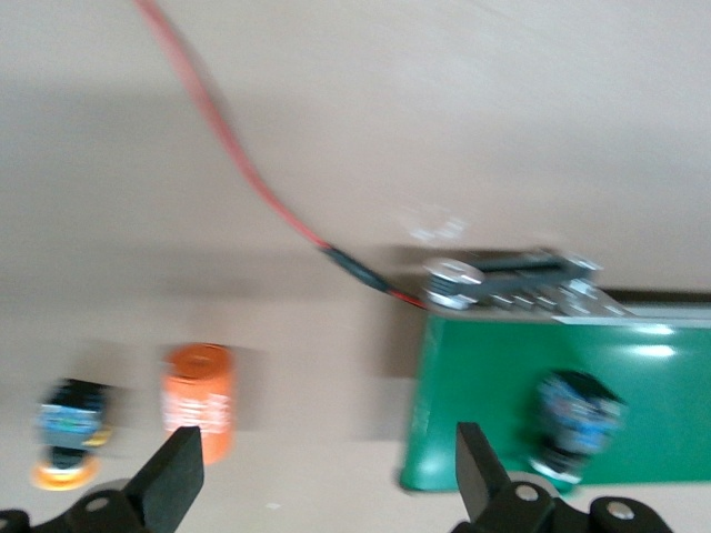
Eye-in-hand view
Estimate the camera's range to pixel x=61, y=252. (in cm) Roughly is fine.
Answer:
about 29 cm
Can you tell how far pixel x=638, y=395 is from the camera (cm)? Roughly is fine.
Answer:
about 30 cm
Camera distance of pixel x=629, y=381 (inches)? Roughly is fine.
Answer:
about 12 in
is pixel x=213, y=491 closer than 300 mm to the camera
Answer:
no
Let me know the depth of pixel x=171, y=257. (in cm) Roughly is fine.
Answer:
about 29 cm
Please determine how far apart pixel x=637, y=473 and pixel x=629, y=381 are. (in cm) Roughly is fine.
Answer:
about 10 cm
